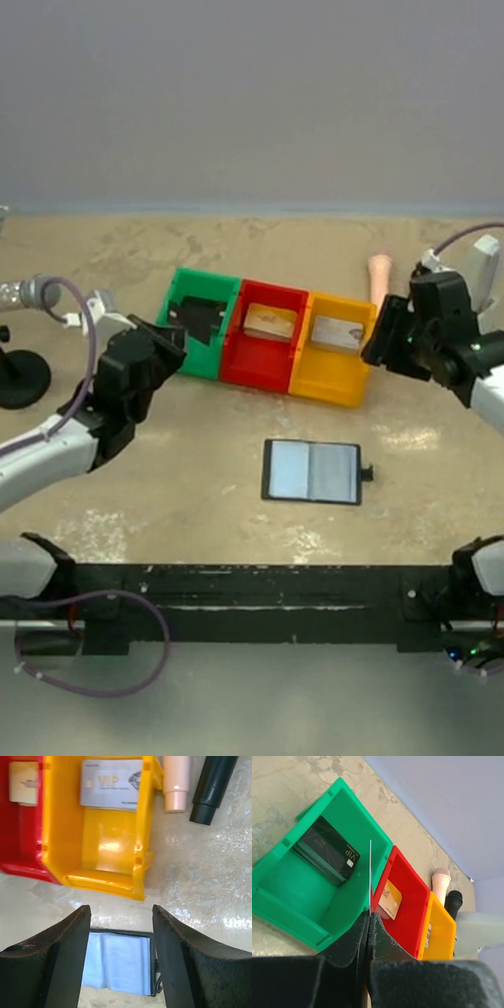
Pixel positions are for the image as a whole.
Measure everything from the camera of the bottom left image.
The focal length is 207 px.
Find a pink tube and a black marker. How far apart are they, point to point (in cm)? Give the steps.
Pink tube: pixel (177, 781), depth ≈ 22.7 cm
Black marker: pixel (213, 787), depth ≈ 21.8 cm
Gap across the image ≈ 3.8 cm
Depth gap = 22.7 − 21.8 = 0.9 cm
Total distance = √(gap across the image² + depth gap²) = √(3.8² + 0.9²) = 3.9 cm
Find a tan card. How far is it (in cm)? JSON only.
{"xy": [24, 781], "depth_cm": 29.4}
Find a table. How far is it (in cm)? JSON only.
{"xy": [121, 913], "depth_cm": 31.2}
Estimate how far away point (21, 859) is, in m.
0.336
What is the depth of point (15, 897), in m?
0.378
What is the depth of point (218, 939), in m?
0.272
